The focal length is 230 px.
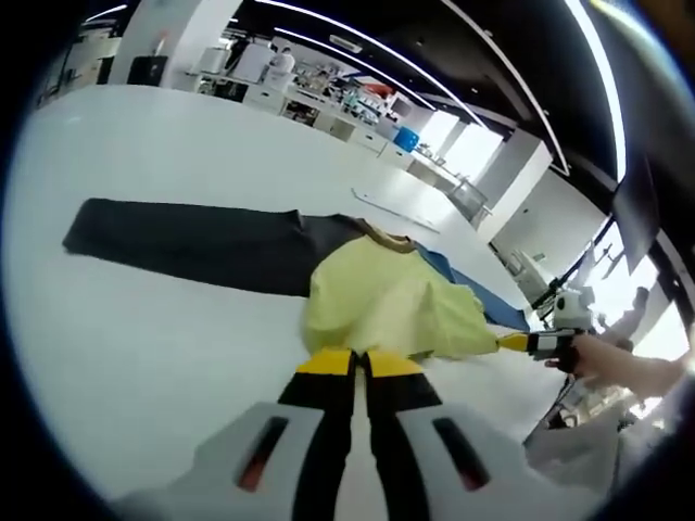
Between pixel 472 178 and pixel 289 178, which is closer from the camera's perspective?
pixel 289 178

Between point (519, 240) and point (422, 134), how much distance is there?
4148 millimetres

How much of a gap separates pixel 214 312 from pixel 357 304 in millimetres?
160

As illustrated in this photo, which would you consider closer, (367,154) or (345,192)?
(345,192)

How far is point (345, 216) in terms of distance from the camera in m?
0.40

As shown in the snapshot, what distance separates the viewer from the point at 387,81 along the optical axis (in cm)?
506.0

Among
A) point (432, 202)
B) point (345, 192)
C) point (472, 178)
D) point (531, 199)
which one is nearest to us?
point (345, 192)

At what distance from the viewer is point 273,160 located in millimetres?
457

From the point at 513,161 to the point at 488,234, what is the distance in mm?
1624

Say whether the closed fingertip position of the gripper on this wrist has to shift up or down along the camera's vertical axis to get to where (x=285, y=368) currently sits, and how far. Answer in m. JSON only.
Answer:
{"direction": "down", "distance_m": 0.045}

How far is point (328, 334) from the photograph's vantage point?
8.30 inches

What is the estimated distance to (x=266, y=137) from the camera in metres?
0.55

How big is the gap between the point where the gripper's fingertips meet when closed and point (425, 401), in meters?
0.07

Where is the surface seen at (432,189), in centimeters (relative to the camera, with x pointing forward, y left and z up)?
(117.3, -41.5, 35.9)

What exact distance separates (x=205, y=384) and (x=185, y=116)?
707 millimetres

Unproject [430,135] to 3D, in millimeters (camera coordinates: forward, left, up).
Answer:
(5842, -2166, 3523)

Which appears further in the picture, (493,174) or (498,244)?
(498,244)

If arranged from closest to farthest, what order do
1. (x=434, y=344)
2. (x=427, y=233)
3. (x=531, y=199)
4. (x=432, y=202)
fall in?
(x=434, y=344)
(x=427, y=233)
(x=432, y=202)
(x=531, y=199)

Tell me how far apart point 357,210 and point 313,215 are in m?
0.13

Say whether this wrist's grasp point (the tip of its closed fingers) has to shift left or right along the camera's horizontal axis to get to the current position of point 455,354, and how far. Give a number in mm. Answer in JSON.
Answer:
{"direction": "right", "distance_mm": 139}

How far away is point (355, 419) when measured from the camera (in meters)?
0.16

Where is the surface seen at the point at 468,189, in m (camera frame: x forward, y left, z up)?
(2.783, -1.527, 0.895)

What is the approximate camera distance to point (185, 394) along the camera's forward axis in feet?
0.35

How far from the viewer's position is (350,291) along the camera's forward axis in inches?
10.94

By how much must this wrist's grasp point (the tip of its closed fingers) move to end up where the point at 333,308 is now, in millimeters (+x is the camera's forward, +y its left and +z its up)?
(117, 22, -8)

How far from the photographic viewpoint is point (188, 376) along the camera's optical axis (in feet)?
0.39

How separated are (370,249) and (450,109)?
7070 millimetres
